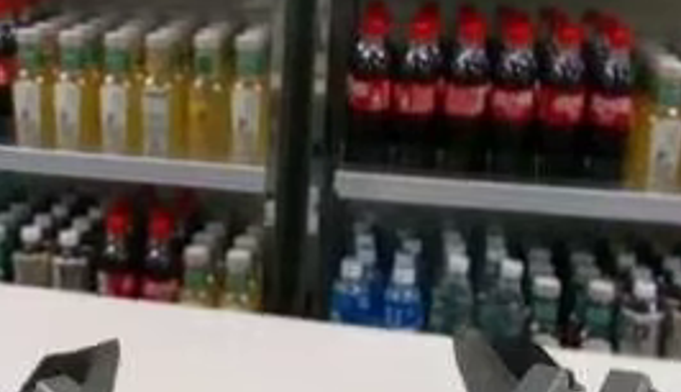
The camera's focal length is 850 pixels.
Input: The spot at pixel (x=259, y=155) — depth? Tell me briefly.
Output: I'd say 1.32 meters.
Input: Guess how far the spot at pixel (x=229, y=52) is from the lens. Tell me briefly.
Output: Around 1.34 meters.
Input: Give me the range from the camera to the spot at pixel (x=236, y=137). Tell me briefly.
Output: It's 1.32 meters away.
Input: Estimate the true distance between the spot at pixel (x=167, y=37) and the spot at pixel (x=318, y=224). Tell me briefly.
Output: Just about 0.39 meters.
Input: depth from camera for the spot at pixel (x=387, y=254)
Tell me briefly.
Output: 1.46 meters, roughly.
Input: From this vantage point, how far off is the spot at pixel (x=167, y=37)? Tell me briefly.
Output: Approximately 1.33 meters.
